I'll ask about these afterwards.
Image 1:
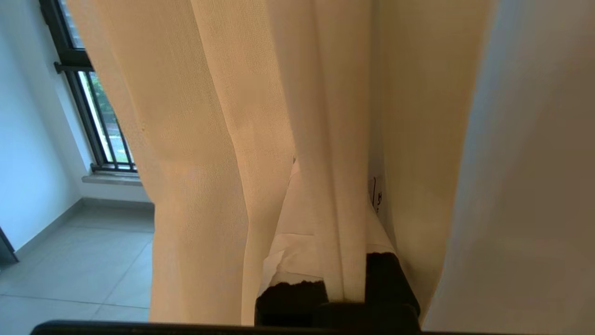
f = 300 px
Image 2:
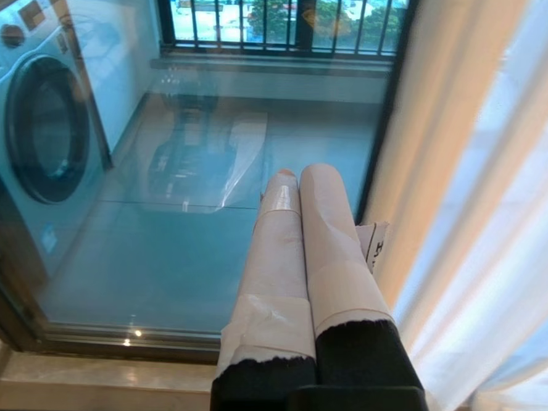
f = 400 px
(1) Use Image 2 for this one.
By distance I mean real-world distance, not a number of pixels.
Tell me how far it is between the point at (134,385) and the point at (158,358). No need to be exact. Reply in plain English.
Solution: Best guess: 0.1 m.
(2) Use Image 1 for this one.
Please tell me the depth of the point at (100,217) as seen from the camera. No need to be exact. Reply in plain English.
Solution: Roughly 2.3 m from the viewpoint.
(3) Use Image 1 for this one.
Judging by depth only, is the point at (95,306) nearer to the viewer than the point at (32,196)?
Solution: Yes
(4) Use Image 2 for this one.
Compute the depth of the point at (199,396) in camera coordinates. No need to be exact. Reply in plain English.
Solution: 1.1 m, roughly.
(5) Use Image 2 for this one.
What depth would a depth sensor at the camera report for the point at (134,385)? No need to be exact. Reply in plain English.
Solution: The point at (134,385) sits about 1.1 m away.
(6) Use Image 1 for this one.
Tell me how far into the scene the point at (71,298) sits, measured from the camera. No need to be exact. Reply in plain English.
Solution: 1.7 m or so.
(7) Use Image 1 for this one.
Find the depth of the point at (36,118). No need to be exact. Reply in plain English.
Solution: Roughly 2.0 m.
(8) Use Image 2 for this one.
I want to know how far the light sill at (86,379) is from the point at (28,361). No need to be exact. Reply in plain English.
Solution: Somewhere around 0.2 m.
